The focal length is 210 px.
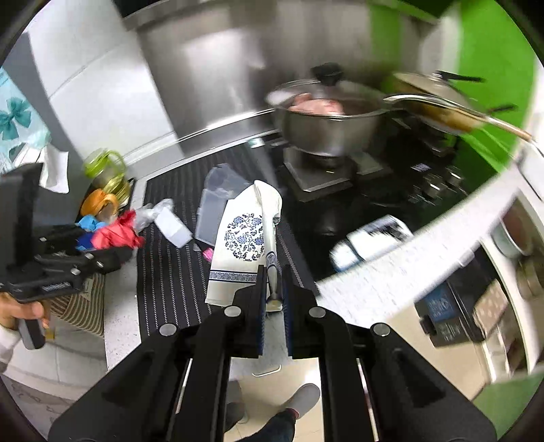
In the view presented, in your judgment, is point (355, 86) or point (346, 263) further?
point (355, 86)

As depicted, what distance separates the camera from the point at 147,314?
11.26 inches

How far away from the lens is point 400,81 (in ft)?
1.254

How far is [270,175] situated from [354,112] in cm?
22.9

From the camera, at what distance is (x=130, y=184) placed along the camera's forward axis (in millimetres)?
500

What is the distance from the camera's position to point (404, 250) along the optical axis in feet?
0.973

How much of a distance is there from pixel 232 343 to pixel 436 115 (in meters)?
0.584

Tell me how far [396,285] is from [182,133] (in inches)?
23.17

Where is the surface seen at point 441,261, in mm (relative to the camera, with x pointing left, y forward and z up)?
(-295, 270, -72)

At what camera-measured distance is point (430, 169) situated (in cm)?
39.1

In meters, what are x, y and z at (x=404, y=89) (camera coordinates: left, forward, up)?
(-0.342, 0.382, 0.338)

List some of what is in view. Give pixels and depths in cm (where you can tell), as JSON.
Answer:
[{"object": "printed packet", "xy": [371, 241], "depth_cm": 31.0}, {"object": "pan", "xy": [439, 102]}, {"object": "steel pot", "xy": [326, 119], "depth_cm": 27.1}]

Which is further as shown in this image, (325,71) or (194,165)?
(194,165)

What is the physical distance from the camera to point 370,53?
0.436m

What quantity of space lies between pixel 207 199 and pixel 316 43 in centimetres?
49.0

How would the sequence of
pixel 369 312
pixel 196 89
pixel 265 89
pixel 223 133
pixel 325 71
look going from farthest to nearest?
1. pixel 223 133
2. pixel 265 89
3. pixel 196 89
4. pixel 325 71
5. pixel 369 312

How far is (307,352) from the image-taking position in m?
0.064

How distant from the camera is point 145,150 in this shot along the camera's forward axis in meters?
0.484
